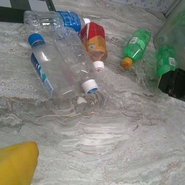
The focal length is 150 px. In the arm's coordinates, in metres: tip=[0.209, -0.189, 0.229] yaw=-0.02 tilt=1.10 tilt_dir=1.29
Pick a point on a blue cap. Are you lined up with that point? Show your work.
Blue cap: at (35, 38)
Spot straight below the gripper: (57, 176)
Offset right in the image ≈ -0.102 m
Offset up in the image ≈ 0.249 m
Image right, in the arm's axes = (cos(yaw), sin(yaw)) = (cos(-0.02), sin(-0.02)) = (1.000, -0.020)
Image up, in the arm's axes = (-sin(yaw), cos(yaw)) = (0.020, 1.000)
Move = offset right × image right + offset up × image up = -0.102 × (1.000, -0.020) + 0.249 × (0.020, 1.000) = (-0.097, 0.251) m
Goal = tip + move = (0.209, -0.189) + (-0.097, 0.251) = (0.112, 0.062) m
Distance to move = √((-0.097)² + 0.251²) = 0.269 m
Lined up (within 0.02 m)? 0.269 ≥ 0.02, so no
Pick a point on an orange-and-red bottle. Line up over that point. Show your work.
Orange-and-red bottle: at (94, 42)
Spot straight below the gripper: (57, 176)
Offset right in the image ≈ 0.023 m
Offset up in the image ≈ 0.285 m
Image right, in the arm's axes = (cos(yaw), sin(yaw)) = (cos(-0.02), sin(-0.02)) = (1.000, -0.020)
Image up, in the arm's axes = (-sin(yaw), cos(yaw)) = (0.020, 1.000)
Move = offset right × image right + offset up × image up = 0.023 × (1.000, -0.020) + 0.285 × (0.020, 1.000) = (0.029, 0.285) m
Goal = tip + move = (0.209, -0.189) + (0.029, 0.285) = (0.238, 0.096) m
Distance to move = √(0.029² + 0.285²) = 0.286 m
Already lined up (within 0.02 m)? 0.286 ≥ 0.02, so no
